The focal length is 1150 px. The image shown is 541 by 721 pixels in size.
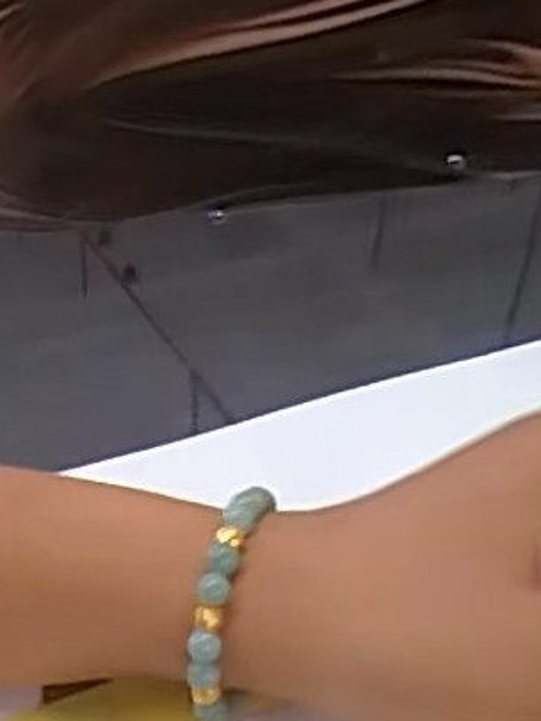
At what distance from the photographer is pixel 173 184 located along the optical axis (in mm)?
615

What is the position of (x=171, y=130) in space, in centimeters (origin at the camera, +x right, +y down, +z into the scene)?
(-5.2, -11.8, 59.9)

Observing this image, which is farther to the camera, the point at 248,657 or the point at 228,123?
the point at 228,123

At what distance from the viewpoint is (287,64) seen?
1.961ft

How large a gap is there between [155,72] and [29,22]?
0.220 feet

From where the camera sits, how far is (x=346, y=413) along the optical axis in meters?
0.404

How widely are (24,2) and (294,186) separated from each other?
178mm

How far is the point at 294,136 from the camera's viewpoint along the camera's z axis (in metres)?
0.607

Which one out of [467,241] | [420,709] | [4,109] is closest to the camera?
[420,709]

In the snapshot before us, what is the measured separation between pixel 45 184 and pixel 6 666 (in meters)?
0.361

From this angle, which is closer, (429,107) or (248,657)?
(248,657)

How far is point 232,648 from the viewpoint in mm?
250

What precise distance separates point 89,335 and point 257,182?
141mm

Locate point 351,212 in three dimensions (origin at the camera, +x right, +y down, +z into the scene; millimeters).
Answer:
(44, -82, 661)

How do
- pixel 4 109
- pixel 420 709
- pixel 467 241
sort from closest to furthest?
pixel 420 709 < pixel 4 109 < pixel 467 241

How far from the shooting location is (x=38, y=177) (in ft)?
1.927

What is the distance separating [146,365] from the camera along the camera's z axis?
0.711 m

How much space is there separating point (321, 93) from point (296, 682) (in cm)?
40.9

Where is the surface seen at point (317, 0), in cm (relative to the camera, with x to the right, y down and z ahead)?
(2.2, -17.7, 58.8)

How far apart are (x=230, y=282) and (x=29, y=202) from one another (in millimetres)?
136

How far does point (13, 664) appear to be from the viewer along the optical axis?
27.3 cm

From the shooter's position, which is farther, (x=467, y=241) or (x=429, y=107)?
(x=467, y=241)

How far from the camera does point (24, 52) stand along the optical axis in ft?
1.816
